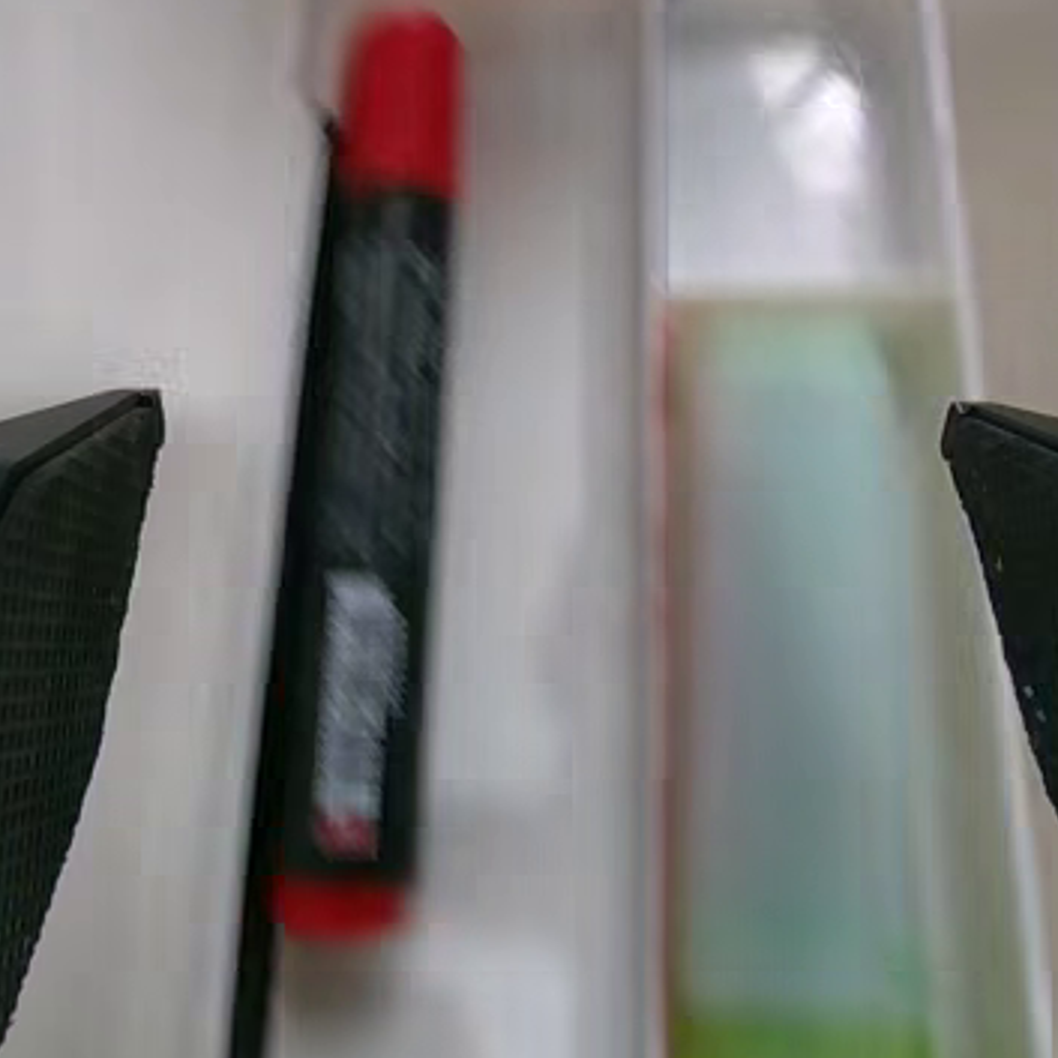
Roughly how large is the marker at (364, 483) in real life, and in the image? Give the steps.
True size ≈ 12.8 cm
Edges: (339, 940), (391, 15)
Size in the image = √((391 − 339)² + (940 − 15)²) = 926 px
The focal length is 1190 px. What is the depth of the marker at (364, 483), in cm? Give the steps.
Depth = focal length × true size ÷ size in the image = 1190 × 12.8 ÷ 926 = 16.4 cm
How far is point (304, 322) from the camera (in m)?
0.17
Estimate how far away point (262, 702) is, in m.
0.15
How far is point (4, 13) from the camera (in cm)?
14.9
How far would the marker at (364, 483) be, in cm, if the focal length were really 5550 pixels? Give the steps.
Depth = focal length × true size ÷ size in the image = 5550 × 12.8 ÷ 926 = 76.7 cm
